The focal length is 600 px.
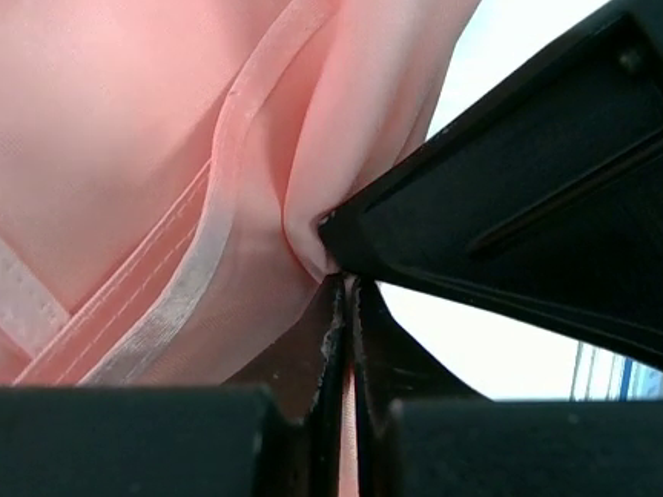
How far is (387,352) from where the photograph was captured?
0.317ft

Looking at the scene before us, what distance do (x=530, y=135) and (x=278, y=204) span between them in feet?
0.196

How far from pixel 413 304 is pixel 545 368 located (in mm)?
110

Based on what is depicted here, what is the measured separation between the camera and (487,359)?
0.227 meters

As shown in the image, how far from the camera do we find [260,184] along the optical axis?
0.447 feet

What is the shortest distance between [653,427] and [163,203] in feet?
0.340

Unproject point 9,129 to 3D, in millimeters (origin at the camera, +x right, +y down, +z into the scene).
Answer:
(-52, -19, 98)

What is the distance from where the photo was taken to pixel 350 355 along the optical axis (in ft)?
0.327

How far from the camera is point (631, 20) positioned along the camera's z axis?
0.093m

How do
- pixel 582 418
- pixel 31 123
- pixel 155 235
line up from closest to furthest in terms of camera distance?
pixel 582 418 → pixel 31 123 → pixel 155 235

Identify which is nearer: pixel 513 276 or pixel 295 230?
pixel 513 276

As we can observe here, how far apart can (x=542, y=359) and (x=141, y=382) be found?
0.190 meters

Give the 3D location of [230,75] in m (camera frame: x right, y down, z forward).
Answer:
(-0.021, -0.037, 0.127)

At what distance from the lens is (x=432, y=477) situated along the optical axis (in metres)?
0.033

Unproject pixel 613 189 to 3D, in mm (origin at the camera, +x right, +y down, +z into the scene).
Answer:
(50, -10, 104)

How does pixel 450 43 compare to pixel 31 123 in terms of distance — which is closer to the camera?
pixel 31 123

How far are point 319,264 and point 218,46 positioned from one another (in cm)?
5.5

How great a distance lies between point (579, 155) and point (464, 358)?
122mm

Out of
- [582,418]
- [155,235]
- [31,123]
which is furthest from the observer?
[155,235]

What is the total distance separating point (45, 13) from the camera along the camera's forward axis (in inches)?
3.85

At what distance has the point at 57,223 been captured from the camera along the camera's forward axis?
107 mm

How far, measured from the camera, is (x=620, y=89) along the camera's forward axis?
3.88 inches
